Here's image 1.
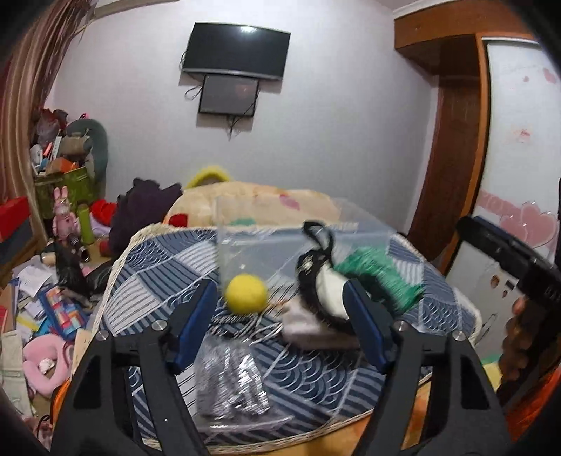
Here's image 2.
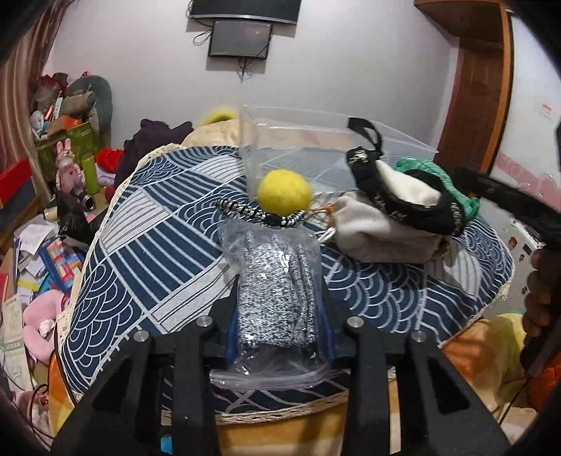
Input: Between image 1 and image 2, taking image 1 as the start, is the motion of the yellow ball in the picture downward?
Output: No.
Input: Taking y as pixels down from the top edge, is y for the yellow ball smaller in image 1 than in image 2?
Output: No.
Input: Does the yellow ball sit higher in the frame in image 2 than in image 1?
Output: Yes.
